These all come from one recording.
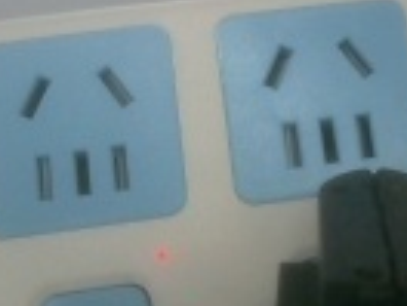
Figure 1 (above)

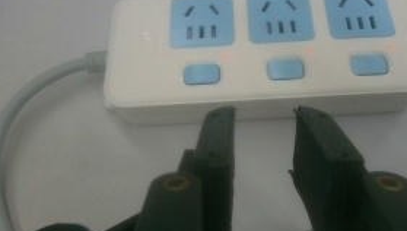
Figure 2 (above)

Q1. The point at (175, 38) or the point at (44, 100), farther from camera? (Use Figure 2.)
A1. Given the point at (175, 38) and the point at (44, 100), the farther one from the lens is the point at (44, 100).

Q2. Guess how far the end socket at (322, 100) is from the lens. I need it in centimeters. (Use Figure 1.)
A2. The end socket at (322, 100) sits 11.5cm from the camera.

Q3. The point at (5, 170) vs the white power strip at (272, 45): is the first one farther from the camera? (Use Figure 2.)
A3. yes

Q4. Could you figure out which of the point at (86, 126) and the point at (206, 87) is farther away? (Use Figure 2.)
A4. In terms of distance to the camera, between the point at (86, 126) and the point at (206, 87) the larger belongs to the point at (86, 126).

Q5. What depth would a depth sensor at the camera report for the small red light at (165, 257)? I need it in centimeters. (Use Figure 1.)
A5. The z-distance from the camera to the small red light at (165, 257) is 11.2cm.

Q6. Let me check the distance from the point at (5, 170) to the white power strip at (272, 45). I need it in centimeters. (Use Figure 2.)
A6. The Euclidean distance from the point at (5, 170) to the white power strip at (272, 45) measures 16.2cm.

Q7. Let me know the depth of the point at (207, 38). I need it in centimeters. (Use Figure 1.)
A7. The estimated depth of the point at (207, 38) from the camera is 12.0cm.

